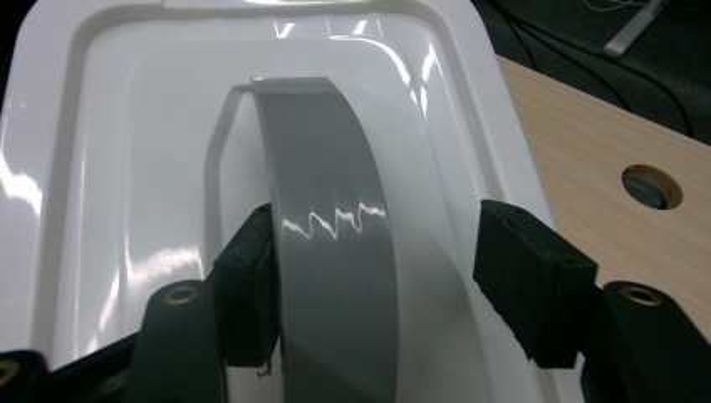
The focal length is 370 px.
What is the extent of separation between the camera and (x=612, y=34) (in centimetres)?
147.1

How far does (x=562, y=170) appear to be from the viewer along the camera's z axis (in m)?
0.334

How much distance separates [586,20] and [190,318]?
6.363ft

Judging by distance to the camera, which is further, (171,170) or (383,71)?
(383,71)

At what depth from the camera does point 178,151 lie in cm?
16.0

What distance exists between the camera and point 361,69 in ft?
0.606

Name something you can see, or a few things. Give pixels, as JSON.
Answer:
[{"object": "lid", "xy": [133, 126]}]

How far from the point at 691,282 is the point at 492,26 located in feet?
4.910

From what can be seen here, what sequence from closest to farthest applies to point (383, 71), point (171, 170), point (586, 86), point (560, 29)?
1. point (171, 170)
2. point (383, 71)
3. point (586, 86)
4. point (560, 29)

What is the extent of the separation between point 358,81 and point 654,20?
1958 millimetres

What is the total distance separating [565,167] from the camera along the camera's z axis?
33.6cm

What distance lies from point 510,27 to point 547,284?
1.720m

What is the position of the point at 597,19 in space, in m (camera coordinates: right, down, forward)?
(1.027, -0.768, 1.529)

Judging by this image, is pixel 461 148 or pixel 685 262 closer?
pixel 461 148

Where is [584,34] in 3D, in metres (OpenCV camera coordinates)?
(0.935, -0.679, 1.473)

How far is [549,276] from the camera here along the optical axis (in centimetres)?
7.0

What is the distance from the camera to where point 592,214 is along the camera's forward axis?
0.308 metres

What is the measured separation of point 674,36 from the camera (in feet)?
4.794
